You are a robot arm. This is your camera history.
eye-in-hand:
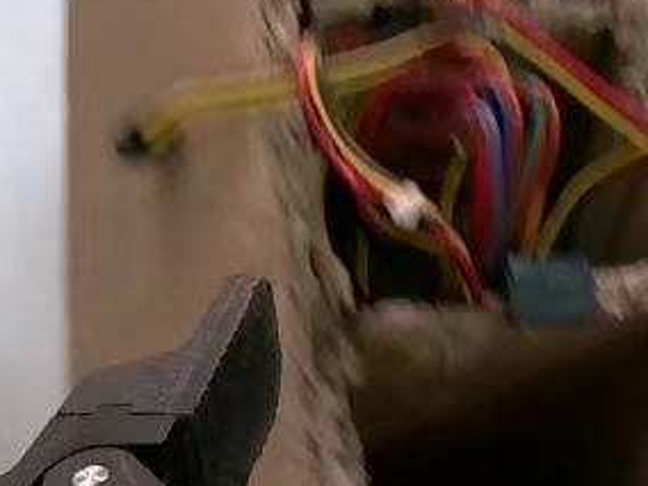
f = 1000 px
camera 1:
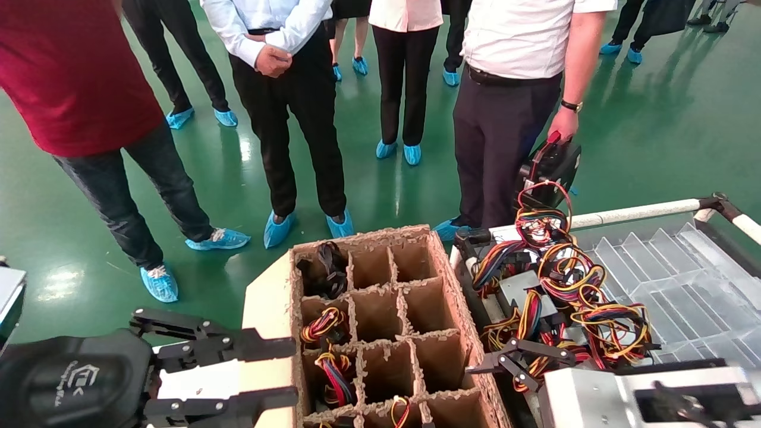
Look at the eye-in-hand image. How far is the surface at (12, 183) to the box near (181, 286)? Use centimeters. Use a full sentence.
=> The surface at (12, 183) and the box near (181, 286) are 29.5 cm apart.
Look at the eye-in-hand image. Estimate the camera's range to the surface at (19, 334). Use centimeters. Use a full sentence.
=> Measured from the camera, the surface at (19, 334) is 49.6 cm away.
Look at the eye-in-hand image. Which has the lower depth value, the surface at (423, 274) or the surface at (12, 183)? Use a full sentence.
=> Comparing the surface at (423, 274) and the surface at (12, 183), the smaller distance from the camera belongs to the surface at (423, 274).
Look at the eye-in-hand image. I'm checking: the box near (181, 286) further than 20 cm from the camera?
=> yes
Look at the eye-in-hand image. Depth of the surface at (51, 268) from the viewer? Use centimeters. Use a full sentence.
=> The image puts the surface at (51, 268) at a depth of 50.8 cm.
